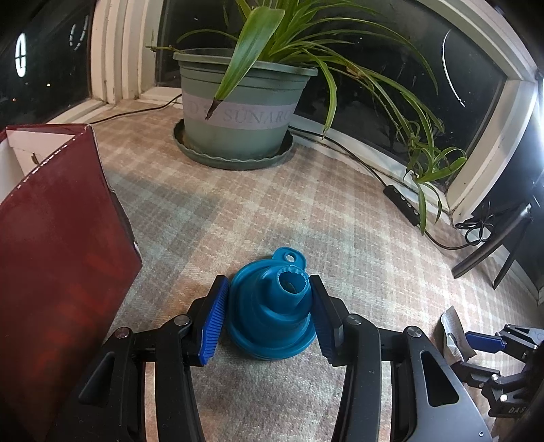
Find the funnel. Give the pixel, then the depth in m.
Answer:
(272, 316), 0.095 m

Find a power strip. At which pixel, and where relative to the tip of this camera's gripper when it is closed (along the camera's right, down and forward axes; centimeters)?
[401,204], offset (18.1, -6.3, 11.1)

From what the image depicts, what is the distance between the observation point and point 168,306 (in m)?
0.113

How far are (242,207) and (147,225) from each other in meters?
0.083

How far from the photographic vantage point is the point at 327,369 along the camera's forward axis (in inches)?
4.19

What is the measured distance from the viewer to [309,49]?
0.499ft

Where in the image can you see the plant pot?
(238, 116)

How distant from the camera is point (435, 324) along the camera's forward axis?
138 millimetres

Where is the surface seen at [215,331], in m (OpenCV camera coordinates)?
(-0.024, 0.047, 0.083)

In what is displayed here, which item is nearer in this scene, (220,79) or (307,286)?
(307,286)

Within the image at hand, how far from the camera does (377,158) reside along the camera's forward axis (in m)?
0.289

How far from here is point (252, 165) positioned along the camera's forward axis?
21.4 centimetres

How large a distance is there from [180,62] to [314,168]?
7.79 inches

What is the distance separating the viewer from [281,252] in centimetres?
14.5

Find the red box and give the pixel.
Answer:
(58, 245)

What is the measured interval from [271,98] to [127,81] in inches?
14.27

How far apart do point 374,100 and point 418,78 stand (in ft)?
0.289

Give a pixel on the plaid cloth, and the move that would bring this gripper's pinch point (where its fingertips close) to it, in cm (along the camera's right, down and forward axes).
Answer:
[255,190], offset (-1.2, -6.8, 7.0)

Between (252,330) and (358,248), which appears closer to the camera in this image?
(252,330)

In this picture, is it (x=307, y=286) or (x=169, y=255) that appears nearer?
(x=307, y=286)

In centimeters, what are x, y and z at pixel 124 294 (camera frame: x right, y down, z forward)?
(-9.3, 4.5, 10.6)

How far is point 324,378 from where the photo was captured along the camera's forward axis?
0.102 metres
